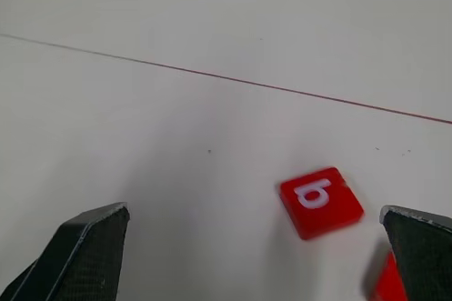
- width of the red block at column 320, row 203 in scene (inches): 1.3
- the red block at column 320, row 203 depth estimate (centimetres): 16.9
